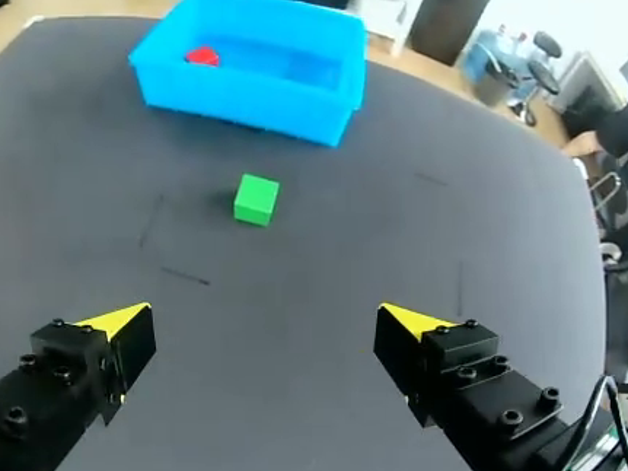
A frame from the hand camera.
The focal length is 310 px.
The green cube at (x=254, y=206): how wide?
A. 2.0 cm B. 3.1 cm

B.

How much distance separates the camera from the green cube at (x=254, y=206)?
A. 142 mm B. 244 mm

B.

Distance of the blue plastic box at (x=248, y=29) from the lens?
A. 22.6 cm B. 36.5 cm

B.

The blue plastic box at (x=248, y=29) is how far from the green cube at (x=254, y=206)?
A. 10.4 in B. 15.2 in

A.

